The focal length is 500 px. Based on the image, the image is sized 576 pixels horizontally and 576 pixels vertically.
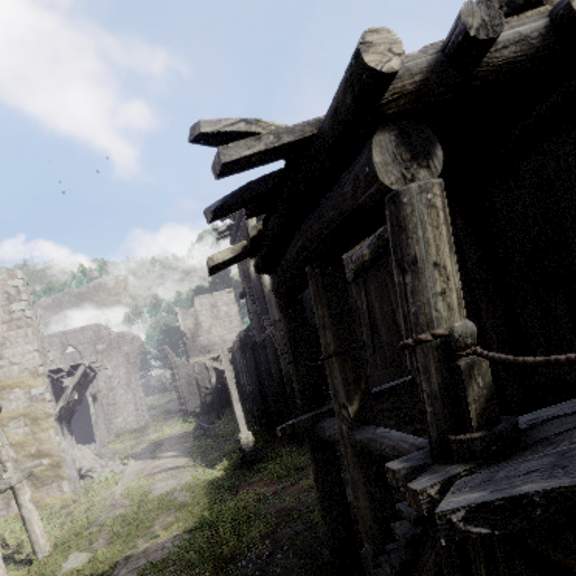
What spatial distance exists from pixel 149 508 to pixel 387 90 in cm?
1610

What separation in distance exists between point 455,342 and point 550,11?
2.80 metres

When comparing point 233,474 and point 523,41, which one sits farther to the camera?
point 233,474

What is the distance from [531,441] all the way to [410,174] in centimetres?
193

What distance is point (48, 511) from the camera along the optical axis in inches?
872

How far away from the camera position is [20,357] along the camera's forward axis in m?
24.8

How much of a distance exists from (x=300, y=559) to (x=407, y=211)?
23.1 feet

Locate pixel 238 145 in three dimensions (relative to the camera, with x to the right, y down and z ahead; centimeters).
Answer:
(-35, -107, 386)

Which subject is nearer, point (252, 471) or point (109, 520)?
point (109, 520)

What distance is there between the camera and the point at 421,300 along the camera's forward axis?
3.15m

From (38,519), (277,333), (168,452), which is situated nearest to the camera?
(38,519)

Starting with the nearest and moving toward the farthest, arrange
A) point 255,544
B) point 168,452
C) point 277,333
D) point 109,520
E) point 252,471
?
1. point 255,544
2. point 109,520
3. point 252,471
4. point 277,333
5. point 168,452

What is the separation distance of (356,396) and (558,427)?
101 inches

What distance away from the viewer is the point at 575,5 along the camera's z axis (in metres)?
3.54

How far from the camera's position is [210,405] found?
4738cm

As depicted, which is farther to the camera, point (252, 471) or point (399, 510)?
point (252, 471)

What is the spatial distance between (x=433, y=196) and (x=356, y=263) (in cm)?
697

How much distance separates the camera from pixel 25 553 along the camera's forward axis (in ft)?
55.8

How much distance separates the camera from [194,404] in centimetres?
4939

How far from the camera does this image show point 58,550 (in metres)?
14.7

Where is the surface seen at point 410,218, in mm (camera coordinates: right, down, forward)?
(826, -458, 3243)

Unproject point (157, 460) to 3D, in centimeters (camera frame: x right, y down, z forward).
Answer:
(-688, 935, 2720)

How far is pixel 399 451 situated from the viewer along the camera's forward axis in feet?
12.5
